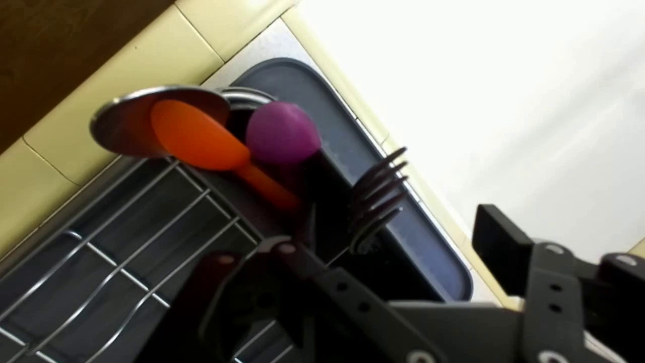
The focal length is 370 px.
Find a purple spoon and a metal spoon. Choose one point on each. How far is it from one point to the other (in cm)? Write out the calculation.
Purple spoon: pixel (282, 131), depth ≈ 15.5 cm
Metal spoon: pixel (119, 124), depth ≈ 12.2 cm
Difference in the image plane ≈ 5.0 cm
Depth difference = 15.5 − 12.2 = 3.3 cm
Total distance = √(difference in the image plane² + depth difference²) = √(5.0² + 3.3²) = 6.0 cm
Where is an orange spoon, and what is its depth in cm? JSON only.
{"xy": [196, 134], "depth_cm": 14.5}
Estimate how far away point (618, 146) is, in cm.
60.7
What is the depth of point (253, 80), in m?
0.27
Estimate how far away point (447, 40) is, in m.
0.52
